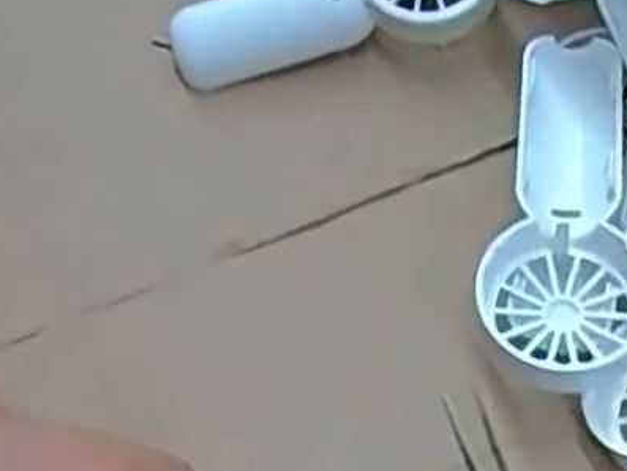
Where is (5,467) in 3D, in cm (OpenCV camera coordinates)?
(-6.6, 5.0, 27.2)

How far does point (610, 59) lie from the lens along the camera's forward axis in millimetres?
358

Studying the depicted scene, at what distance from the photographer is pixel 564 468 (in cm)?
32.8

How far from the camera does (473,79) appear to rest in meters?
0.395

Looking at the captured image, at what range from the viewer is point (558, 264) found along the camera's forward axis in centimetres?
34.3

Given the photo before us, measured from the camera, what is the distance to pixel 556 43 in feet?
1.204

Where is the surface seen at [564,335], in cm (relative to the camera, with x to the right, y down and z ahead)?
(6.9, 2.8, 32.5)

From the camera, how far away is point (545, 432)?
1.091ft

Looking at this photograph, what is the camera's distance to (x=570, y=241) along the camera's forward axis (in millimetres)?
336

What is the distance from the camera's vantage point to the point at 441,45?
1.317ft

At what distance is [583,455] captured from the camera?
32.7 centimetres
